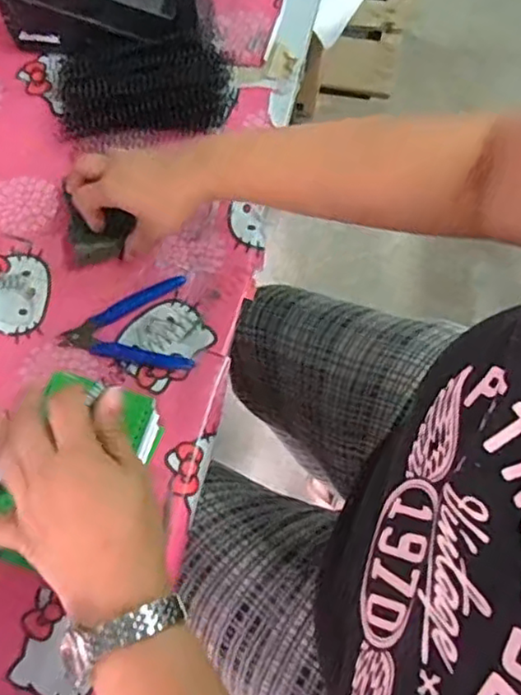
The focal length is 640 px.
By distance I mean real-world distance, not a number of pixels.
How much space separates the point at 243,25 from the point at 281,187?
0.30 meters

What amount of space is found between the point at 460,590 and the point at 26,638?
376mm

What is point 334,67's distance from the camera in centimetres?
134.4

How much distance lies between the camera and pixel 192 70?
619 mm

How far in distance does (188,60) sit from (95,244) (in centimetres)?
20.8

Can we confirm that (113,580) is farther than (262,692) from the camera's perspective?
No

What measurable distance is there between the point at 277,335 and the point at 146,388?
17.7cm

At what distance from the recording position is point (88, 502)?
1.180 ft

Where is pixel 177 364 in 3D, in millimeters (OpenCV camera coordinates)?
(-73, 14, 561)

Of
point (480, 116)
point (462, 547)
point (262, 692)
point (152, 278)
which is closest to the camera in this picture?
point (462, 547)

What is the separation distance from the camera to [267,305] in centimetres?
71.9

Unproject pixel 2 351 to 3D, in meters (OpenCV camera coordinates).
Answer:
(-0.231, 0.003, 0.571)

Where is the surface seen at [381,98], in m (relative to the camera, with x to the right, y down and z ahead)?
(0.262, -0.539, 1.377)

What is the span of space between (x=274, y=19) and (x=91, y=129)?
0.754ft

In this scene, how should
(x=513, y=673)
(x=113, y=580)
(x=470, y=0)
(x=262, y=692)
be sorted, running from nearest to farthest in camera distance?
(x=513, y=673), (x=113, y=580), (x=262, y=692), (x=470, y=0)

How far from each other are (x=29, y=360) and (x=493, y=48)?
1352 mm

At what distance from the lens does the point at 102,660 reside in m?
0.33

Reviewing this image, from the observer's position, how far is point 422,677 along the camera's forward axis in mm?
260

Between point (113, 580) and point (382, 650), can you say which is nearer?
point (382, 650)

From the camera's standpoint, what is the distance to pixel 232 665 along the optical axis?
1.717 feet

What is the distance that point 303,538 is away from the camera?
1.828 feet

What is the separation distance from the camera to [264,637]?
0.52 meters

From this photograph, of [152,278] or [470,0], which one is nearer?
[152,278]
